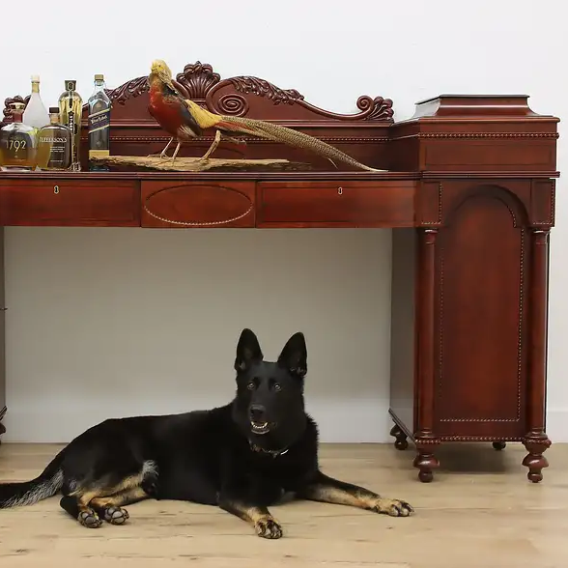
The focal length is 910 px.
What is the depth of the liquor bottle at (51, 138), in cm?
310.5
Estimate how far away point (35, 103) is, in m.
3.232
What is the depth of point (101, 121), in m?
3.178
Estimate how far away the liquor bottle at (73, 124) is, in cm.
318.4
